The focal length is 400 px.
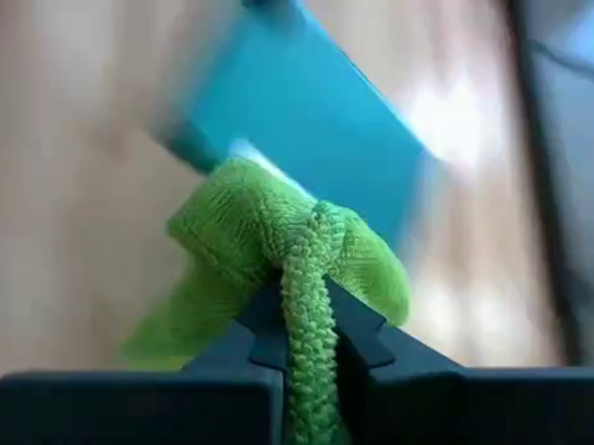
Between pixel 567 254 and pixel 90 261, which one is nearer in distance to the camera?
pixel 90 261

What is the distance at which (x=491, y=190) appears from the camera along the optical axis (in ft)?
1.424

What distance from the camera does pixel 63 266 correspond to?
0.253 m

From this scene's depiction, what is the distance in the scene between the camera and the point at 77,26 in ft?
0.971

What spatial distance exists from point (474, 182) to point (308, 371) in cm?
40.7

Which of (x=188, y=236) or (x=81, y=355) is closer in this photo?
(x=188, y=236)

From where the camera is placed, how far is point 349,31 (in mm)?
409

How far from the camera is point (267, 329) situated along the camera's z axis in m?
0.071

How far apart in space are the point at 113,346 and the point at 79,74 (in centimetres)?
20.0

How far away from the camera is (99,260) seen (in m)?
0.263

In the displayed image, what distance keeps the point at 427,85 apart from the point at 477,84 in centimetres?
7.4

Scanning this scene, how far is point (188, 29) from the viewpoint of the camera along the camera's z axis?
33.5cm

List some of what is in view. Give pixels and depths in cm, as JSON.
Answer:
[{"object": "microfiber cloth", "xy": [287, 252], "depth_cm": 9.5}]

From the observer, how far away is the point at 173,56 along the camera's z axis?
12.73 inches

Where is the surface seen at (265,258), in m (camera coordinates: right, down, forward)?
(-0.008, 0.009, 0.100)

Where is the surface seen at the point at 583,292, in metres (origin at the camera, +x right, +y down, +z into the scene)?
(0.301, 0.074, 0.444)

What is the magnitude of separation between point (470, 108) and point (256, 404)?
0.482 m

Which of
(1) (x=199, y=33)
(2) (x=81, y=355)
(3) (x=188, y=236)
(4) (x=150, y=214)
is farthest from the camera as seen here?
(1) (x=199, y=33)
